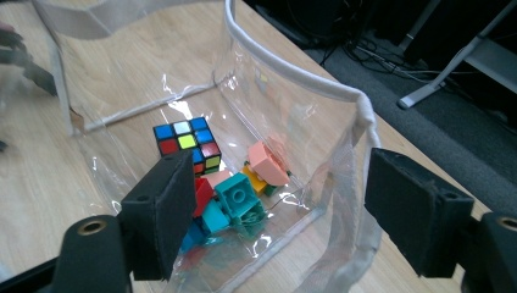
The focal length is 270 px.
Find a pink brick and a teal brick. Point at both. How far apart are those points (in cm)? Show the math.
Pink brick: at (266, 162), depth ~ 26.5 cm
Teal brick: at (238, 197), depth ~ 26.6 cm
Difference in the image plane ~ 4.4 cm
Depth difference = 26.6 - 26.5 = 0.1 cm
Straight-line distance = sqrt(difference in the image plane**2 + depth difference**2) = sqrt(4.4**2 + 0.1**2) = 4.4 cm
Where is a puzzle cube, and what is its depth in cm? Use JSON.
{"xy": [187, 143], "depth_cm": 26.6}
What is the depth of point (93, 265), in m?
0.05
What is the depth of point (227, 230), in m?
0.28
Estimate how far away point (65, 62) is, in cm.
21.5
